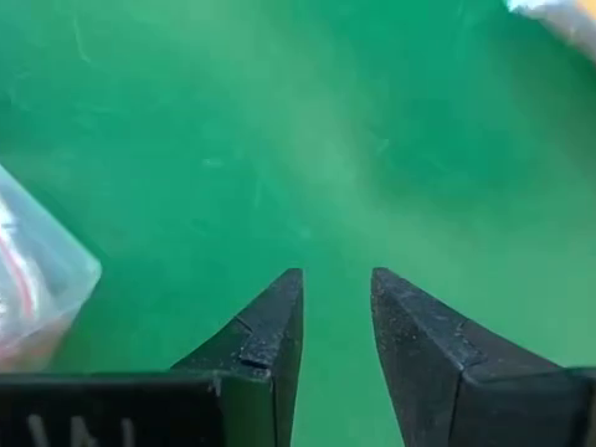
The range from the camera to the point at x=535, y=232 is 20.4 cm.
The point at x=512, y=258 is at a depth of 21.1 cm.
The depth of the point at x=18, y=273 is 28.9 cm.
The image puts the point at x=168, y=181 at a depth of 27.7 cm.
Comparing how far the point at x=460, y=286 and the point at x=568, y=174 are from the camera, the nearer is the point at x=568, y=174.
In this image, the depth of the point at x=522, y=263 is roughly 21.0 cm.
